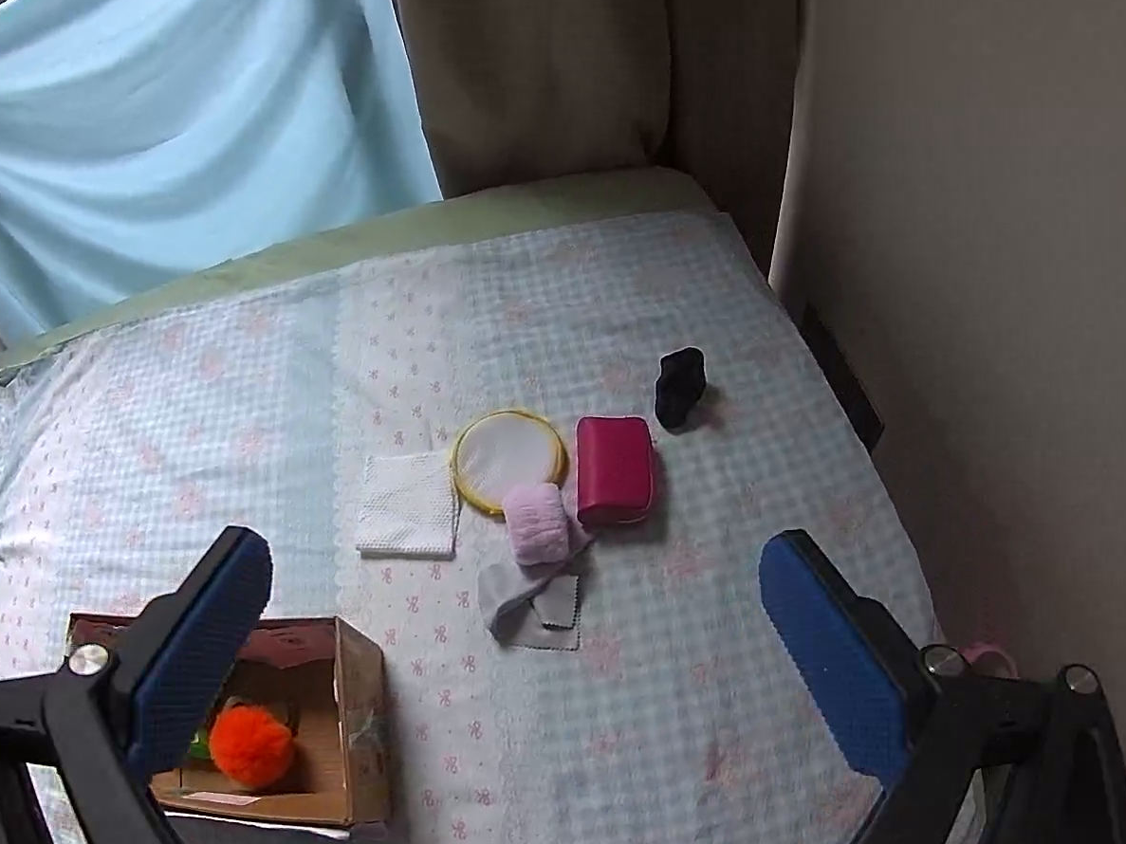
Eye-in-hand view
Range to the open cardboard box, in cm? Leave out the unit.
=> 39.6
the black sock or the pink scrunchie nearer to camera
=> pink scrunchie
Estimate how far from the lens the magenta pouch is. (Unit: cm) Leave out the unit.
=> 50.9
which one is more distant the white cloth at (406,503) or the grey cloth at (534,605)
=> white cloth
